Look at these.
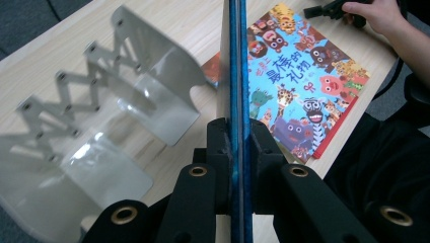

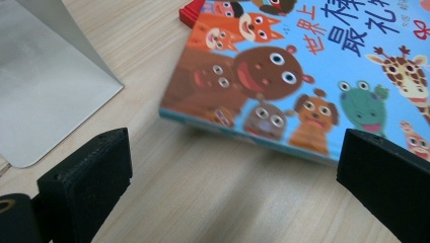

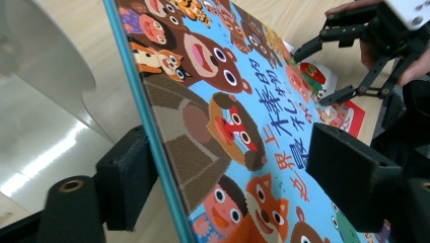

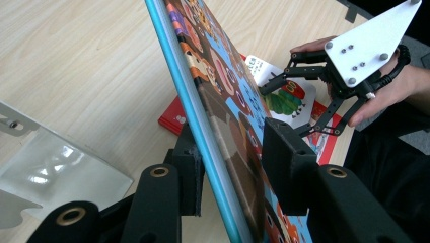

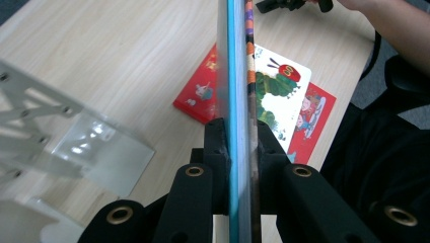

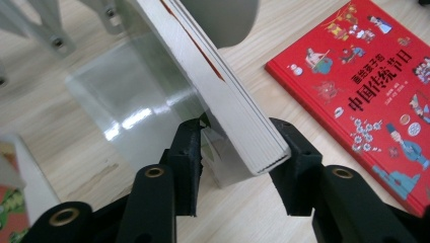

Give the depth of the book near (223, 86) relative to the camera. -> 0.083 m
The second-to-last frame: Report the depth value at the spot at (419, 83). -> 0.453 m
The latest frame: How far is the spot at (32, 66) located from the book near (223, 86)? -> 0.229 m
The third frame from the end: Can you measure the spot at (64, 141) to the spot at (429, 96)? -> 0.472 m
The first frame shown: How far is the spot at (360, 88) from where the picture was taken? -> 0.445 m
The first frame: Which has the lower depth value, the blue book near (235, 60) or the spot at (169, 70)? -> the blue book near (235, 60)
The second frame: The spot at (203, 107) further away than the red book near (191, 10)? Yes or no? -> no
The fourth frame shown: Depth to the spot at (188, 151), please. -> 0.075 m
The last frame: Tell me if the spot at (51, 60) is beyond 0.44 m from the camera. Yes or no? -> no
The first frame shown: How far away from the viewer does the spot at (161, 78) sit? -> 0.401 m
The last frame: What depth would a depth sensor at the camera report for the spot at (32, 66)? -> 0.215 m
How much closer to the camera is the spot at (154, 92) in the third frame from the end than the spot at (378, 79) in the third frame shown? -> 0.053 m
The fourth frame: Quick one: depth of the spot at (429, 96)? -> 0.282 m
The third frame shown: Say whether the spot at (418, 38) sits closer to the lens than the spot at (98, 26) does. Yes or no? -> yes
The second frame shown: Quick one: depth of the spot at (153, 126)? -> 0.157 m
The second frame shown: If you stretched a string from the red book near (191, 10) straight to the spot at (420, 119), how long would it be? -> 0.181 m
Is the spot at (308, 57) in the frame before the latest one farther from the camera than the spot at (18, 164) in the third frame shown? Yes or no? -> yes
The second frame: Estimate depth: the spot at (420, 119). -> 0.129 m
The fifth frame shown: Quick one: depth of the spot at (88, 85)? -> 0.369 m
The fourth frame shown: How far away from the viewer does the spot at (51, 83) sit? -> 0.300 m
